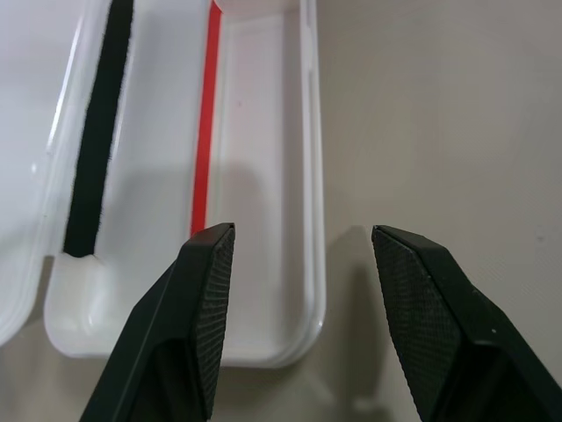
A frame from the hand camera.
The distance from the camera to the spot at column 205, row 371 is 2.6in.
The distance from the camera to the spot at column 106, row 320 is 4.9in.
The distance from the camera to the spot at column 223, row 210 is 5.0in.
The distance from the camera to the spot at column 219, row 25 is 5.8in.
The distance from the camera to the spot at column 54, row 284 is 4.6in.
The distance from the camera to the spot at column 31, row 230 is 4.5in.
